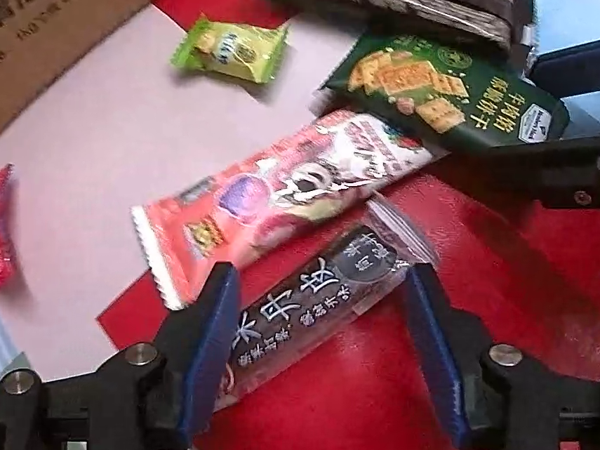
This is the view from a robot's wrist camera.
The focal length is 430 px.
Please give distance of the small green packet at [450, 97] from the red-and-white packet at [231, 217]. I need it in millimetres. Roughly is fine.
84

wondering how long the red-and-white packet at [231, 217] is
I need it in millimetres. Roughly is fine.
97

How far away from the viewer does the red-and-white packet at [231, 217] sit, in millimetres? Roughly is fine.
136

